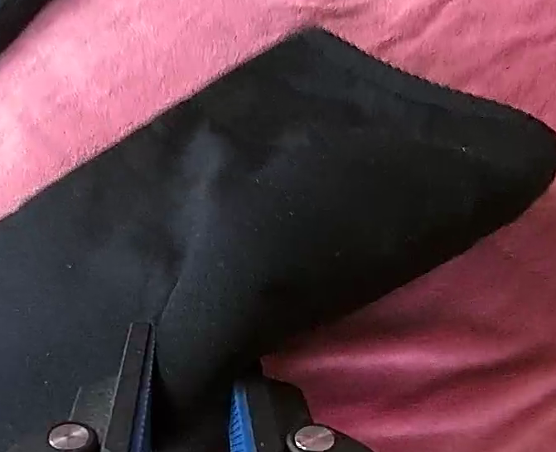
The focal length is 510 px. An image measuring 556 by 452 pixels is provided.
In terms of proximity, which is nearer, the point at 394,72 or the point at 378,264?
the point at 378,264

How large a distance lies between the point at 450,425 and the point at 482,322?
3.4 centimetres

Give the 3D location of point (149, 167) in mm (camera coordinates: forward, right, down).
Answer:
(176, -45, -21)

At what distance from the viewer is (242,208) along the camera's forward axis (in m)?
0.147

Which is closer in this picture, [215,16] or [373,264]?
[373,264]

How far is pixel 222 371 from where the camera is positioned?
123 millimetres

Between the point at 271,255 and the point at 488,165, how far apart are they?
0.072m

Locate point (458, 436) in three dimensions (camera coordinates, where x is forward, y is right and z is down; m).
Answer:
(0.139, 0.056, 0.062)

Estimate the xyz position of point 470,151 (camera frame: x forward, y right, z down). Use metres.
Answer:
(0.151, 0.060, -0.022)

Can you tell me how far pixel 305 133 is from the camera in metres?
0.166

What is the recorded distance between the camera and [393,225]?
141 millimetres

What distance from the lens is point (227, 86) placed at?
0.188 metres

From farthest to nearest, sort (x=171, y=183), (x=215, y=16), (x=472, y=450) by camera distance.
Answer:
(x=215, y=16) → (x=171, y=183) → (x=472, y=450)

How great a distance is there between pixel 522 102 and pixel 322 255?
0.117 meters

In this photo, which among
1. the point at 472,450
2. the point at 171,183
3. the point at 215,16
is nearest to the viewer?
the point at 472,450

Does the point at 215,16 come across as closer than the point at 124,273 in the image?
No

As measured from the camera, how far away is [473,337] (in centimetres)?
15.3

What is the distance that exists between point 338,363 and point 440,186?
6.1cm

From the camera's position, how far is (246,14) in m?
0.245

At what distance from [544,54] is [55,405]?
23.4 centimetres

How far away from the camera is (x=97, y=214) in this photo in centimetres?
17.2

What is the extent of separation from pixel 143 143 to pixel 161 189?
23mm

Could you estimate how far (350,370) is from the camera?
0.505 feet
